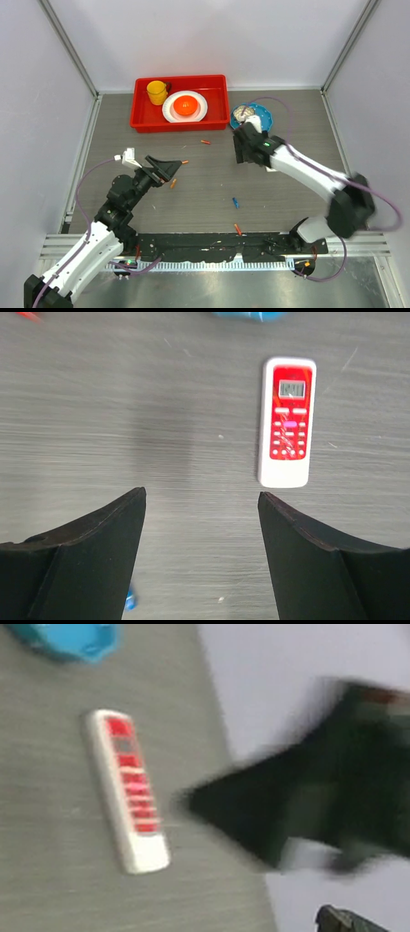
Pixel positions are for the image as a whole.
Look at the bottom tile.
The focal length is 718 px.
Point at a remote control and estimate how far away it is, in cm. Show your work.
Pixel: (130, 788)
Endpoints: (104, 711), (150, 872)
Size in pixels = √((150 − 104)² + (872 − 711)²) = 167 px
True size ≈ 13.4 cm
Depth = focal length × true size ÷ size in pixels = 718 × 13.4 ÷ 167 = 57.6 cm
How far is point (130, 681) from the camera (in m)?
0.664
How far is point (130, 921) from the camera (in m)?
0.540
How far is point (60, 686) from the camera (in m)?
0.552
